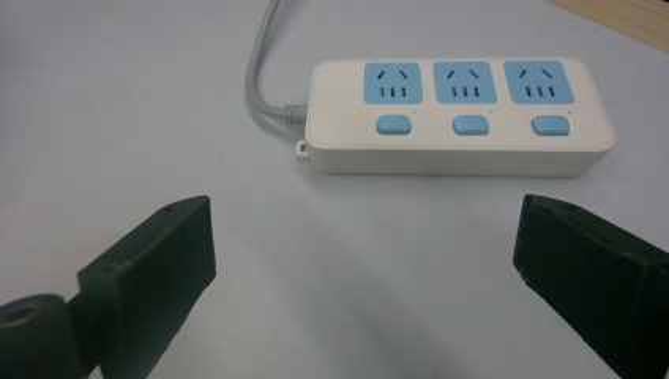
Euclidean the power strip at column 458, row 119–the spot at pixel column 638, row 97: 138 mm.
the spot at pixel column 384, row 187 depth from viewpoint: 206 mm.
the spot at pixel column 538, row 264 observed depth: 86 mm.
the spot at pixel column 608, row 193 range from camera: 193 mm.
depth diff the spot at pixel column 638, row 97 - the spot at pixel column 182, row 349: 53 mm.
closer: the spot at pixel column 624, row 217 or the spot at pixel column 237, row 45: The spot at pixel column 624, row 217.
